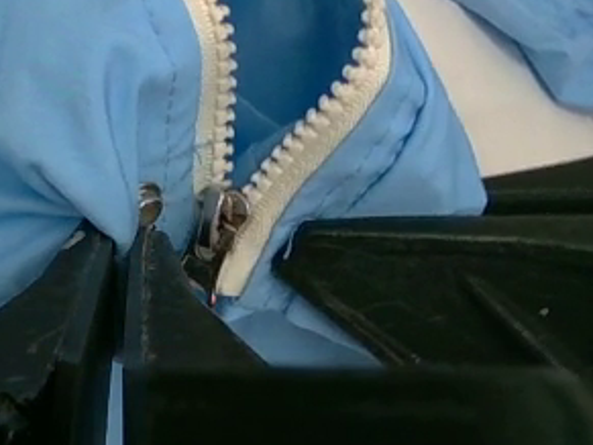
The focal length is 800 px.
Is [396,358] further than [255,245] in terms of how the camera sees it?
Yes

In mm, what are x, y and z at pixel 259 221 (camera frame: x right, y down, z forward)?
(-7, 0, 142)

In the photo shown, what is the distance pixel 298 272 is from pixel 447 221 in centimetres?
3.1

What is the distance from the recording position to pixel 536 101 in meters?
0.61

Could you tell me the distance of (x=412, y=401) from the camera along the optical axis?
36mm

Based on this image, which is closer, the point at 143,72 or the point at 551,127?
the point at 143,72

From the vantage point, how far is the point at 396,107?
152mm

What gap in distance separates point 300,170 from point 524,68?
501 mm

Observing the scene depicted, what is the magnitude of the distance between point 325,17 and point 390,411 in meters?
0.14

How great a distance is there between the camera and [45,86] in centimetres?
13.3

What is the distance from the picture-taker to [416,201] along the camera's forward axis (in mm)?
167

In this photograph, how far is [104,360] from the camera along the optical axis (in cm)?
11.2

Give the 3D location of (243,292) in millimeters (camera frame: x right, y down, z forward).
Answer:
(-10, 13, 148)

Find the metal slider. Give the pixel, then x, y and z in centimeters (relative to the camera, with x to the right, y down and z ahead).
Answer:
(221, 221), at (-1.3, 0.0, 14.1)

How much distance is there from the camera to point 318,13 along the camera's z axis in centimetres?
17.1

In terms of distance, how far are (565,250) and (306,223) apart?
48mm

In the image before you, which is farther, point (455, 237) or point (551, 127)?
point (551, 127)

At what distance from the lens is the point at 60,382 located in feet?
0.25
